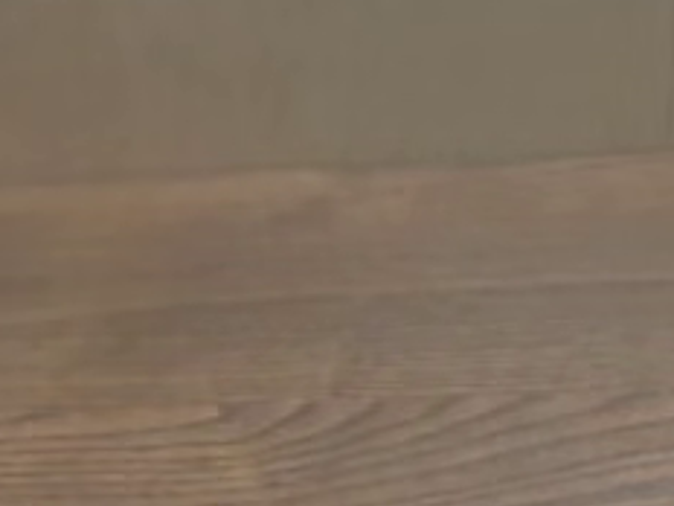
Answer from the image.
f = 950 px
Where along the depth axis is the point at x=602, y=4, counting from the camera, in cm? 57.6 centimetres
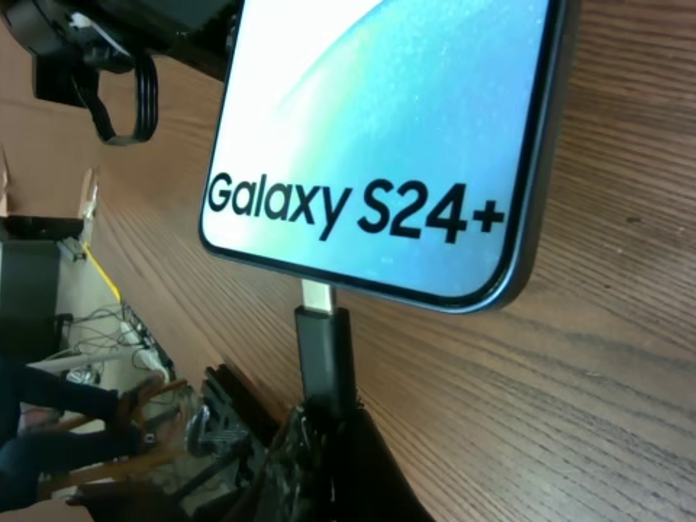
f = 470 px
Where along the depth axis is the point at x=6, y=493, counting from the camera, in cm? 144.0 centimetres
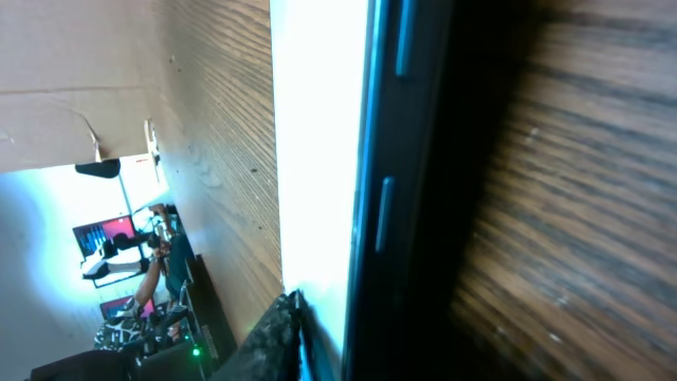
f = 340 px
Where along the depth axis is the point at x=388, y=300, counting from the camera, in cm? 6.7 centimetres
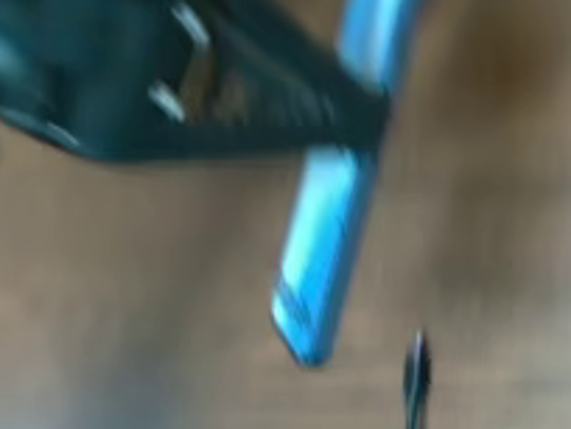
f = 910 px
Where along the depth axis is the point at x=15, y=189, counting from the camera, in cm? 65.4 centimetres
